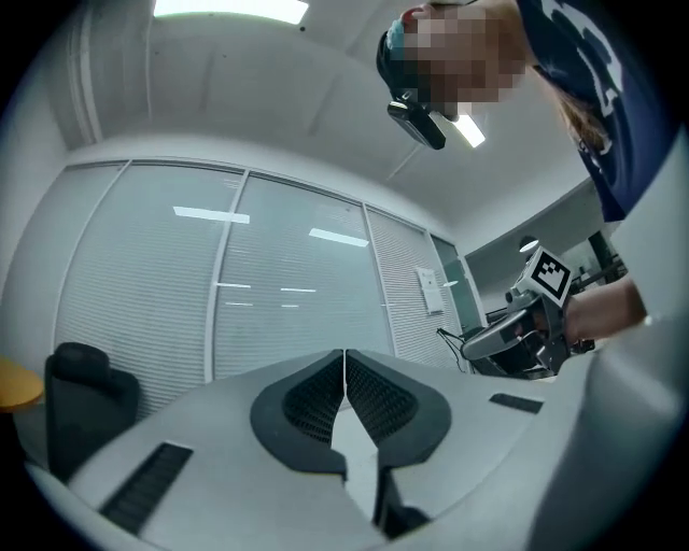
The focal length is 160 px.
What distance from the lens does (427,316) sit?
1431 millimetres

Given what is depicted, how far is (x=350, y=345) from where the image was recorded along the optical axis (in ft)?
3.120

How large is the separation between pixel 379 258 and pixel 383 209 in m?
0.703

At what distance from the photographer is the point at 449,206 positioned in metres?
2.965

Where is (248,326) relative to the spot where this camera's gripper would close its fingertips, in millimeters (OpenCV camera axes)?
(-499, 214, 615)

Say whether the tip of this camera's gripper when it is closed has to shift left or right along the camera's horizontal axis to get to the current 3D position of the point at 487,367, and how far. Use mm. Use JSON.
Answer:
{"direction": "right", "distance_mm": 924}

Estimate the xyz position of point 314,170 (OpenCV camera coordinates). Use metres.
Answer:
(-0.315, -1.050, 1.479)

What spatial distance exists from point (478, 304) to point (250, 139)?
12.627 feet

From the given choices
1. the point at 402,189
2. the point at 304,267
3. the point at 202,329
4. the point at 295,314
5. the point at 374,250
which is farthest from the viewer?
the point at 402,189

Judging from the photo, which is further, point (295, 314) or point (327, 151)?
point (327, 151)

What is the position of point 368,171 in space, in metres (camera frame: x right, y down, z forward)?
(0.322, -1.442, 2.066)

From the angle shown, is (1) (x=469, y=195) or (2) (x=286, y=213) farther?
(1) (x=469, y=195)

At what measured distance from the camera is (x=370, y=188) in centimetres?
187.1

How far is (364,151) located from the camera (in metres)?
2.191

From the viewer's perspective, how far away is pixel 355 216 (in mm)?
1478

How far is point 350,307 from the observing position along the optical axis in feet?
3.492

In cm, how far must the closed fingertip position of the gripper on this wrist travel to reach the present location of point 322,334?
85.7

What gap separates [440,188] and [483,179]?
904mm

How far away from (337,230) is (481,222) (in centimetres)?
288.6

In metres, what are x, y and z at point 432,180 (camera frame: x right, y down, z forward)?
(1.697, -1.841, 2.727)

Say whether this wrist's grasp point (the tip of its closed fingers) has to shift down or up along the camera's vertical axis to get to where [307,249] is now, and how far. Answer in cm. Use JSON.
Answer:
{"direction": "up", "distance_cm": 22.0}

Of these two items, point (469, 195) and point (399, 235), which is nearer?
point (399, 235)

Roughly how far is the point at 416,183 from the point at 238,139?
2.891 m

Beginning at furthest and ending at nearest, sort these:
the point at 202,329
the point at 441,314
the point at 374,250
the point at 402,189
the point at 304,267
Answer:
the point at 402,189 → the point at 441,314 → the point at 374,250 → the point at 304,267 → the point at 202,329

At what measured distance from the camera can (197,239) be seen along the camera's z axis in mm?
723

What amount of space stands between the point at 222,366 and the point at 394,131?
318.8 cm

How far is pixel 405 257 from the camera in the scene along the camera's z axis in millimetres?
1618
